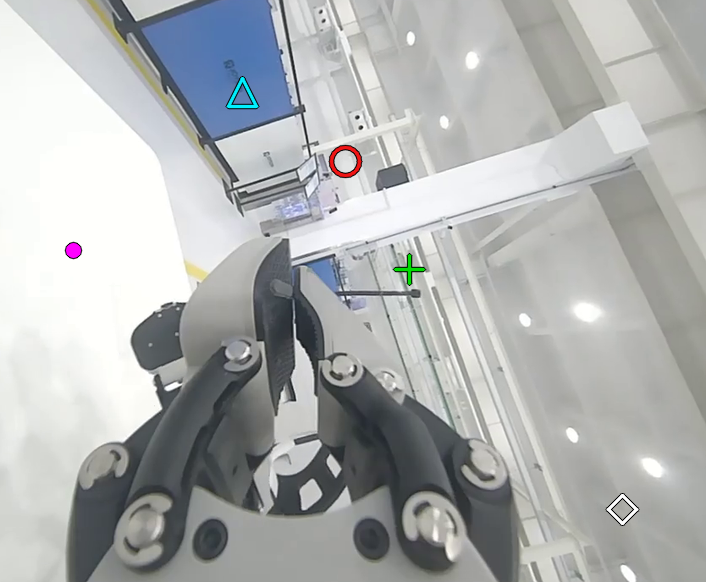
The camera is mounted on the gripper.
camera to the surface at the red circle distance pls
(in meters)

About 5.32 meters.

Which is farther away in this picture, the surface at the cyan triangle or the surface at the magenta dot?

The surface at the cyan triangle.

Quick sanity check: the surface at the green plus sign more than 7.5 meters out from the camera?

No.

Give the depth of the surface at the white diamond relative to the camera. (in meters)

About 4.39 meters.

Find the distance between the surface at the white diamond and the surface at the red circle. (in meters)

About 4.94 meters.

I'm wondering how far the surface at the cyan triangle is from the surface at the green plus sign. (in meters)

About 3.51 meters.

